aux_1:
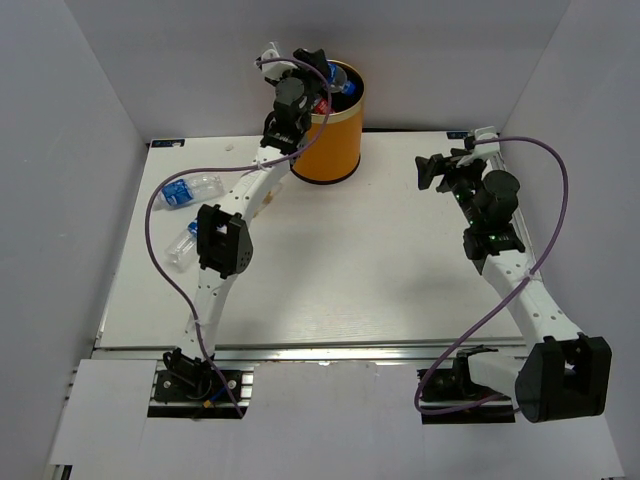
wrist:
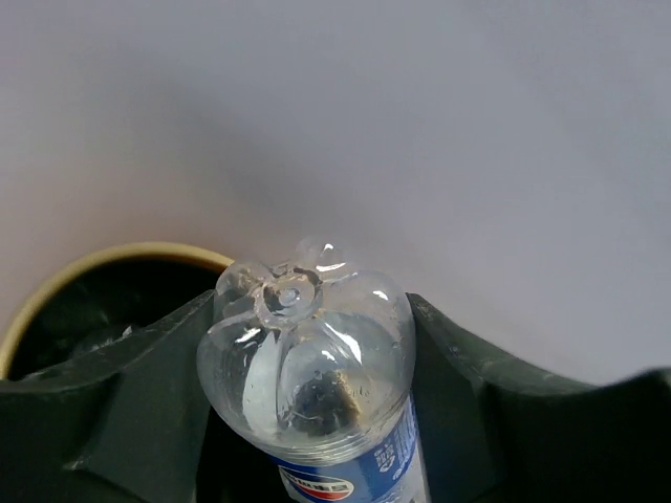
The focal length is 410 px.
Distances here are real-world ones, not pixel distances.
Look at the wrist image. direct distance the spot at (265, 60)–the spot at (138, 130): 88mm.
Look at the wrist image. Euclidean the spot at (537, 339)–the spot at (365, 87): 338mm.
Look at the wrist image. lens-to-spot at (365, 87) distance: 258mm.
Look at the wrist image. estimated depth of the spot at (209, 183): 279mm.
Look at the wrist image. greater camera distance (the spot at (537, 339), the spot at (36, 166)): The spot at (537, 339).
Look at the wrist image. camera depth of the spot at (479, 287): 384mm.
